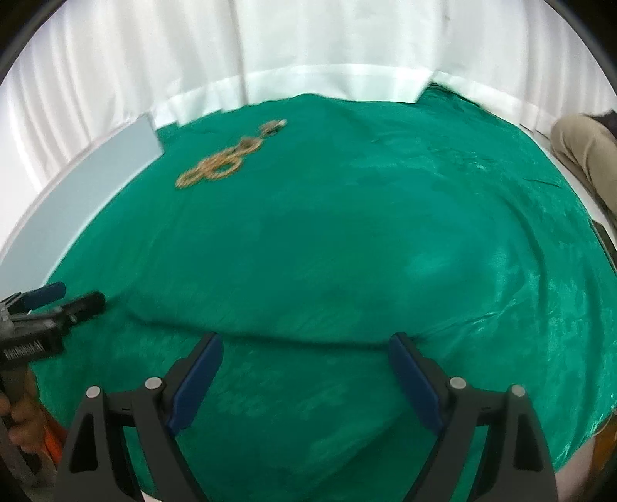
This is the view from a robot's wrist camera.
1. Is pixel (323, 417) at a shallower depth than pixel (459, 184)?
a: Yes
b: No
a
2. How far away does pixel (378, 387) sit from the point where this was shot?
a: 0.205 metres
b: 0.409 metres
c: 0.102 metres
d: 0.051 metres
c
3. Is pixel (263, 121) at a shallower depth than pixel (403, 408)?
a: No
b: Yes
a
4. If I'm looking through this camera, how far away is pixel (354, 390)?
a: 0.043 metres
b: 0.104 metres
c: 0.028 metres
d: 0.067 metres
b
